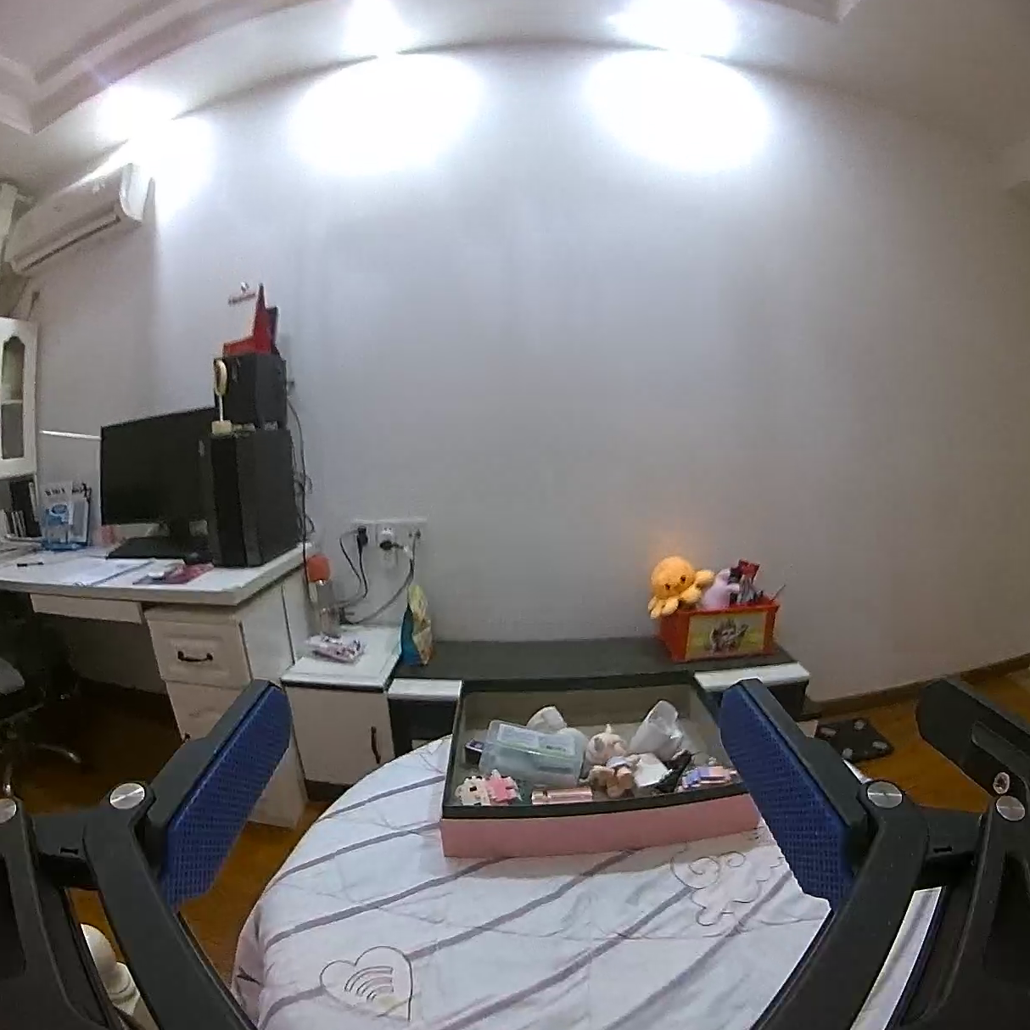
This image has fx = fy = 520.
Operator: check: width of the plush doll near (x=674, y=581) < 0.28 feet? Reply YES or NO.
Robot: NO
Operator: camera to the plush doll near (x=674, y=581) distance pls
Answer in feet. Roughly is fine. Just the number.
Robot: 5
